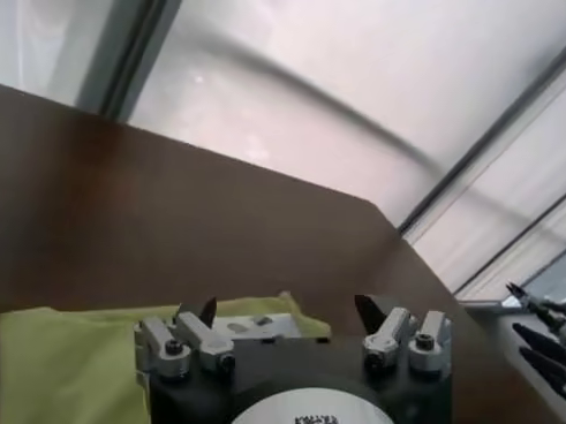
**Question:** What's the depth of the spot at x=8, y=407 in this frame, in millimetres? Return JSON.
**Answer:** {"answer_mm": 217}

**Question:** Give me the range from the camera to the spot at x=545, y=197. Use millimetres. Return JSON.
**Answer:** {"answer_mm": 2043}

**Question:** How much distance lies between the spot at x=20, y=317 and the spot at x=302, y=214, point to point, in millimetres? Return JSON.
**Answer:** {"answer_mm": 468}

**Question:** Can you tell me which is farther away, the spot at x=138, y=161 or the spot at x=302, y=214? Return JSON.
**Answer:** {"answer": "spot at x=302, y=214"}

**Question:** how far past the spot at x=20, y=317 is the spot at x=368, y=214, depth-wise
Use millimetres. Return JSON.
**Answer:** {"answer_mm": 627}

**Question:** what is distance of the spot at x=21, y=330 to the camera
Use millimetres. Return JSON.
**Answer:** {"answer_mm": 252}

